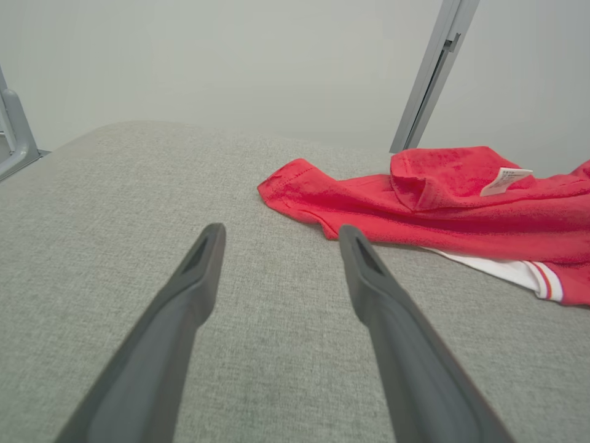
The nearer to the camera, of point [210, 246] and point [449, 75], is point [210, 246].
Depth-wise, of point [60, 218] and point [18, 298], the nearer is point [18, 298].
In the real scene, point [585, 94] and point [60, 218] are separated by 0.909 m, point to point.
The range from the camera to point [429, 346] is 0.064 m.
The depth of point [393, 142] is 0.688 m.
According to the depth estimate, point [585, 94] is 0.598 m from the camera.
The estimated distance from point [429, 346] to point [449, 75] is 0.701 m.
